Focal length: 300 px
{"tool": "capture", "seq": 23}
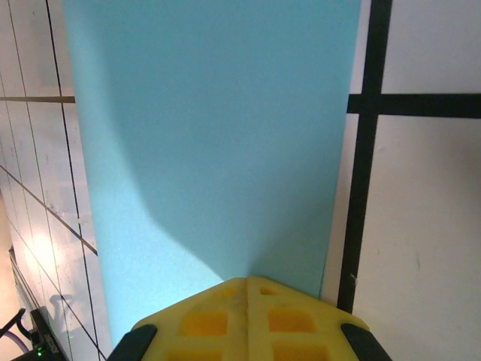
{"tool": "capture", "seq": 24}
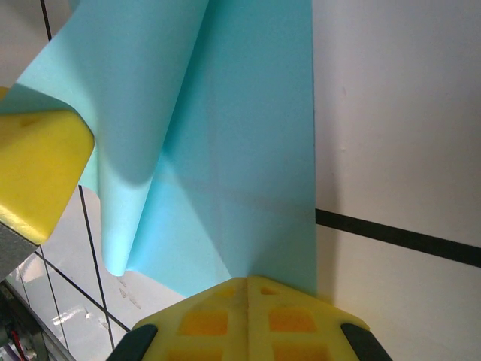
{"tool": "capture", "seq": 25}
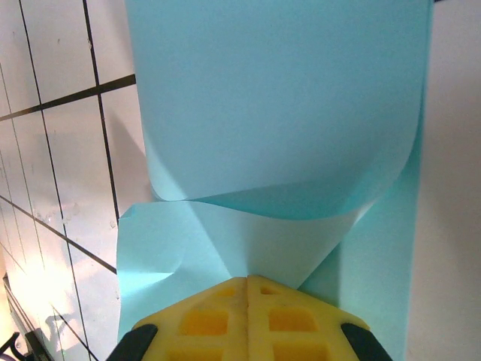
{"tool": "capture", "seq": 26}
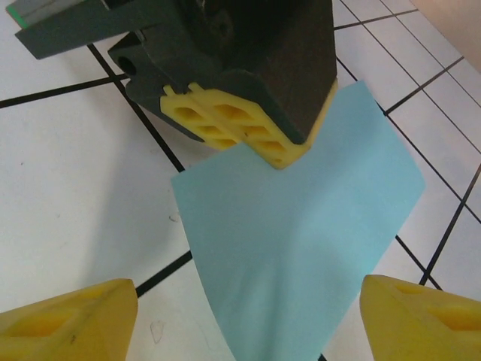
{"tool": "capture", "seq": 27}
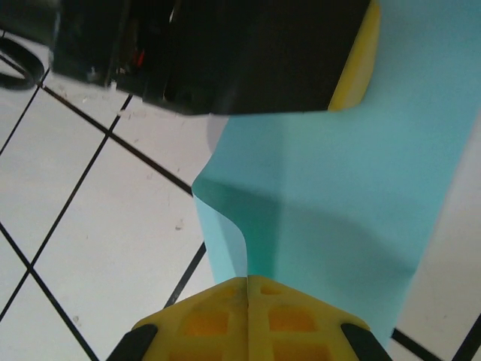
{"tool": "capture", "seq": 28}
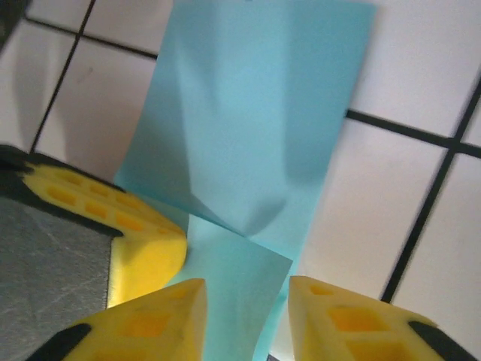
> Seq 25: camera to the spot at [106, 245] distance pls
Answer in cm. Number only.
17.5
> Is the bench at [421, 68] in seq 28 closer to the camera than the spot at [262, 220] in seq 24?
no
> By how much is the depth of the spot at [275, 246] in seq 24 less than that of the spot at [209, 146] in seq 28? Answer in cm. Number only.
5.1
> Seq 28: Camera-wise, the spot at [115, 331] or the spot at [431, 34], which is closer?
spot at [115, 331]
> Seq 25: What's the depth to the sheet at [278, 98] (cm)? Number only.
7.2
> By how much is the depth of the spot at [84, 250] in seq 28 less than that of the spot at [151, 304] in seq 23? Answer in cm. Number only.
5.9
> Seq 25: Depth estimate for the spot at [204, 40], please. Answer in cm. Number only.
8.7
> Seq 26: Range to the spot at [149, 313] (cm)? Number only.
11.4
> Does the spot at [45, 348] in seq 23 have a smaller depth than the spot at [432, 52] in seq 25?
no
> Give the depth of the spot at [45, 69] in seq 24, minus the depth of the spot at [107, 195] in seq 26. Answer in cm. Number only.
-4.5
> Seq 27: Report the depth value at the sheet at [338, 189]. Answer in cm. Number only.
12.0
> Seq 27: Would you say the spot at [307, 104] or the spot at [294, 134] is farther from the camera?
spot at [294, 134]
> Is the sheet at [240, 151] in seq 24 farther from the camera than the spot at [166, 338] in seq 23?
yes
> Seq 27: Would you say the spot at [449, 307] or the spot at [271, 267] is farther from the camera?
spot at [271, 267]
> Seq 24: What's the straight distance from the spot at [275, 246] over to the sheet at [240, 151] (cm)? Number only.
2.9
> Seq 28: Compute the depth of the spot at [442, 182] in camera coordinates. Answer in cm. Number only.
10.2
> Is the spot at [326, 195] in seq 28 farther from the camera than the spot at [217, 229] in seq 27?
no
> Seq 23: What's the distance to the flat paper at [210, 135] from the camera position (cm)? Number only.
9.4
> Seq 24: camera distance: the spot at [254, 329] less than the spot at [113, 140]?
yes
